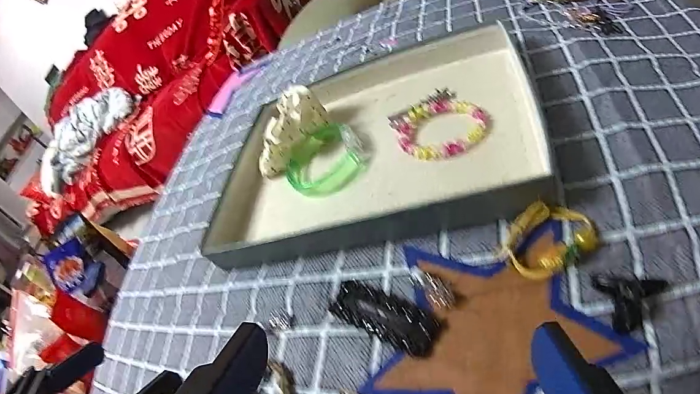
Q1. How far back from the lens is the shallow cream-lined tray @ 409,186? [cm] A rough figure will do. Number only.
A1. 28

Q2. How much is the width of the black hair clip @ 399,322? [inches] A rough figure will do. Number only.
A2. 1

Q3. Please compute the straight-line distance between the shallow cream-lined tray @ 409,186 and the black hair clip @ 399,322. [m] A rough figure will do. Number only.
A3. 0.11

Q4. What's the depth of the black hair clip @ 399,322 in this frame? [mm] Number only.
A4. 221

